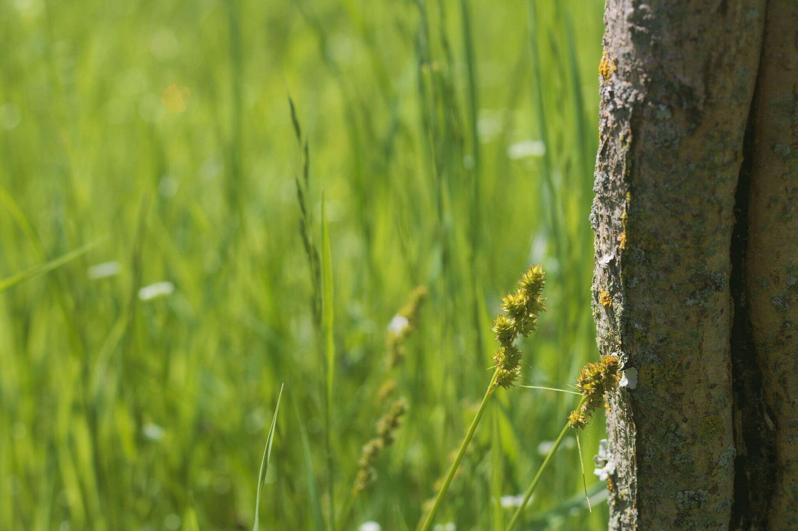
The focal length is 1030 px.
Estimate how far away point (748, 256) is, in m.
0.28
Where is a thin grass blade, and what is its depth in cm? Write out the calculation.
Location: (326, 305)
Opposite edges: (323, 197), (331, 403)
Apparent size = sqrt((331 - 323)^2 + (403 - 197)^2) = 206 px
Real size ≈ 6.7 cm
Depth = focal length * real size / apparent size = 1030 * 6.7 / 206 = 33.5 cm
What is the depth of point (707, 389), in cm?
28.2
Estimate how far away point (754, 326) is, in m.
0.29
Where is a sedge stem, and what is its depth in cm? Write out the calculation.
Location: (539, 472)
Opposite edges: (507, 529), (584, 397)
Apparent size = sqrt((584 - 507)^2 + (529 - 397)^2) = 153 px
Real size ≈ 4.4 cm
Depth = focal length * real size / apparent size = 1030 * 4.4 / 153 = 29.6 cm
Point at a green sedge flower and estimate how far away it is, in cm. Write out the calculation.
Location: (518, 323)
Opposite edges: (499, 383), (535, 265)
Apparent size = sqrt((535 - 499)^2 + (383 - 265)^2) = 123 px
Real size ≈ 3.2 cm
Depth = focal length * real size / apparent size = 1030 * 3.2 / 123 = 26.8 cm
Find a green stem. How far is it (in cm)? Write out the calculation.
Location: (459, 454)
Opposite edges: (423, 530), (498, 371)
Apparent size = sqrt((498 - 423)^2 + (530 - 371)^2) = 176 px
Real size ≈ 4.7 cm
Depth = focal length * real size / apparent size = 1030 * 4.7 / 176 = 27.5 cm
